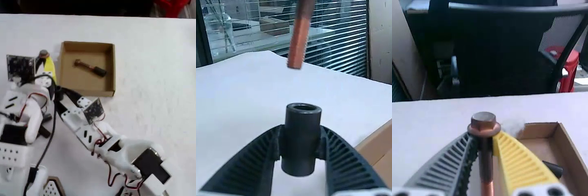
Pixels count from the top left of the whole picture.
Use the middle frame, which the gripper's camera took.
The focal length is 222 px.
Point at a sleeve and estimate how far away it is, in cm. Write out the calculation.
Position in the image: (300, 140)
Edges: (298, 103), (303, 176)
Apparent size = √((303 - 298)² + (176 - 103)²) = 73 px
True size ≈ 4.1 cm
Distance = focal length × true size / apparent size = 222 × 4.1 / 73 = 12.5 cm
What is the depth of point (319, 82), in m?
0.475
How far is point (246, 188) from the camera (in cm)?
8.5
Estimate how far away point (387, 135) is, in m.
0.262
